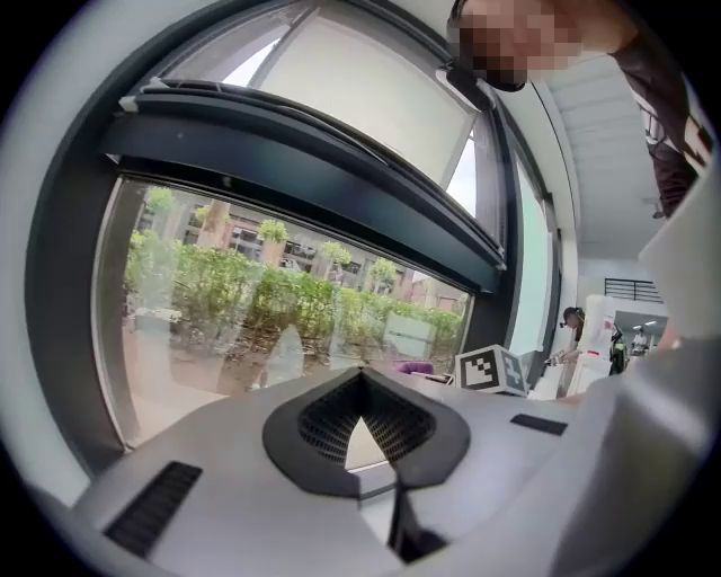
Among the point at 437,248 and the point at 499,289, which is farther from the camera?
the point at 499,289

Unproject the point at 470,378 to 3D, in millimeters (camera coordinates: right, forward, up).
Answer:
(151, 191, -125)

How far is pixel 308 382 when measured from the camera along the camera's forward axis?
0.08 metres

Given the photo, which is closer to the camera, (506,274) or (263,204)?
(263,204)

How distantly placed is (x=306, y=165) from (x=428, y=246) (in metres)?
0.21

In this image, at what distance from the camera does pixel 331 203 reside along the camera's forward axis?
0.18m

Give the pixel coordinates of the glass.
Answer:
[260,303]

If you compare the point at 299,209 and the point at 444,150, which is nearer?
the point at 299,209

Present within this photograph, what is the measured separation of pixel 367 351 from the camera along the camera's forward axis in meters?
0.34

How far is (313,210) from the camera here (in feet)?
0.63

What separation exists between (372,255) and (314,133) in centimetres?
21.0

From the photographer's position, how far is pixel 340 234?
0.854 feet

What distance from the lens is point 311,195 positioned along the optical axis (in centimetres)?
17.3

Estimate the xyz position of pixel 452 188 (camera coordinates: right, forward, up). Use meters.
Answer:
(0.355, 0.552, 0.375)

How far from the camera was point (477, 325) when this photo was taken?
42.8cm

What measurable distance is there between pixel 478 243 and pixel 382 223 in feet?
0.72

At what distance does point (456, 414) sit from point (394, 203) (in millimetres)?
235

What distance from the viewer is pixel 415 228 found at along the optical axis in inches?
9.42
